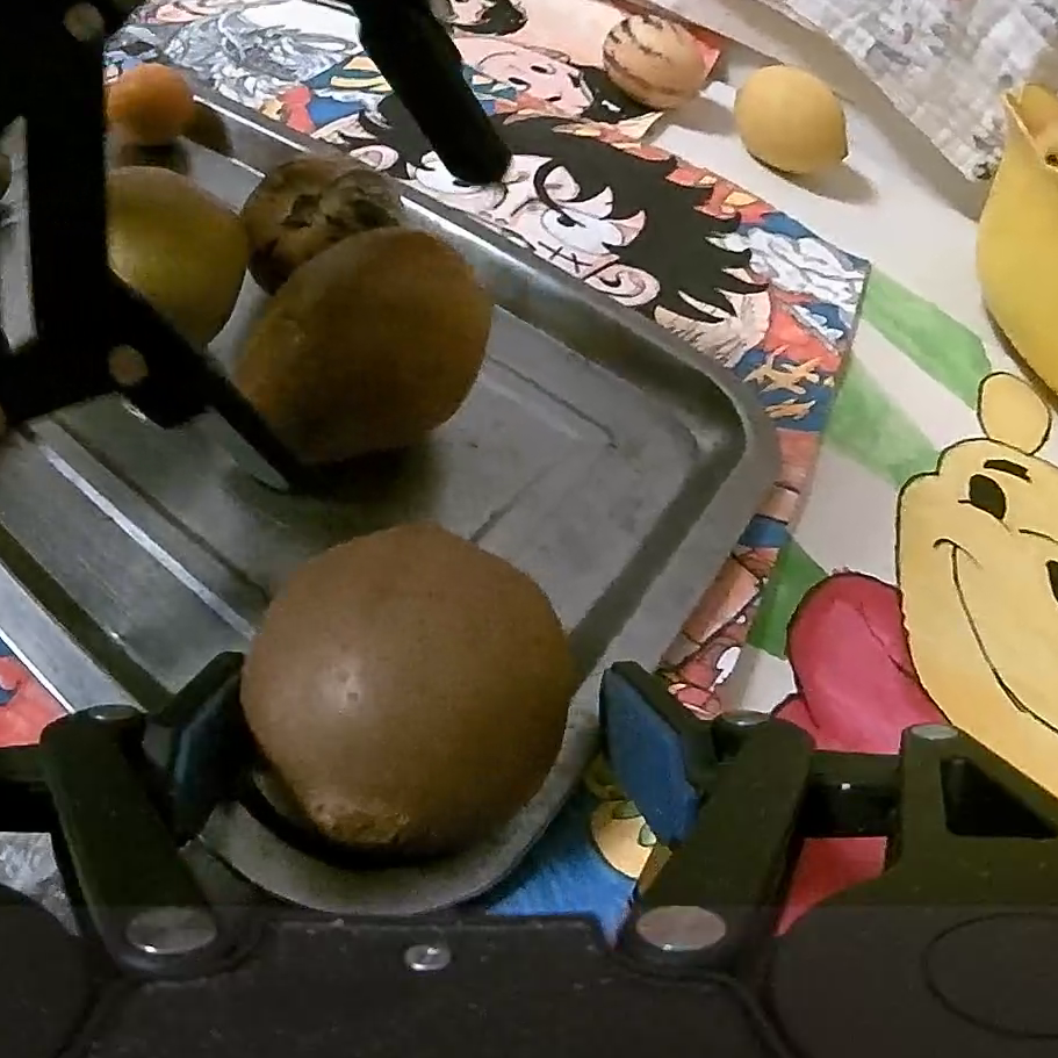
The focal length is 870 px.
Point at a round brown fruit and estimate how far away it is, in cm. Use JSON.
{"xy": [408, 699], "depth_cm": 11.6}
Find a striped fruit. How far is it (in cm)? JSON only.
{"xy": [657, 60], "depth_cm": 40.3}
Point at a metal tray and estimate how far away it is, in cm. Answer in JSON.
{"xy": [663, 415], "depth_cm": 26.1}
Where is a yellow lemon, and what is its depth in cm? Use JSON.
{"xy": [791, 119], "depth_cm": 38.9}
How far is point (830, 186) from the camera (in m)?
0.423
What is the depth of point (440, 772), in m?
0.115
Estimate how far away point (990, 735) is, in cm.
20.9
